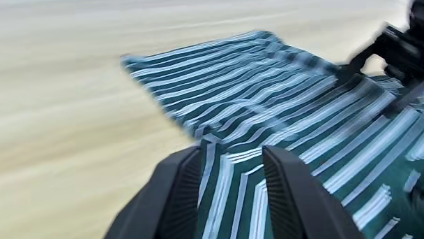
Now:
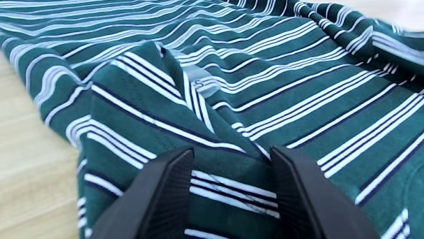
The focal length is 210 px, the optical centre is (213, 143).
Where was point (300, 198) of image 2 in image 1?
on the gripper
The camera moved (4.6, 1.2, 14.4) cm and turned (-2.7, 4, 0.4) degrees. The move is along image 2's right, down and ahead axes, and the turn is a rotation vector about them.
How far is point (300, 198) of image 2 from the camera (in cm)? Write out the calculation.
In image 1: it moves with the camera, so can't triangulate
Depth ≈ 6.3 cm
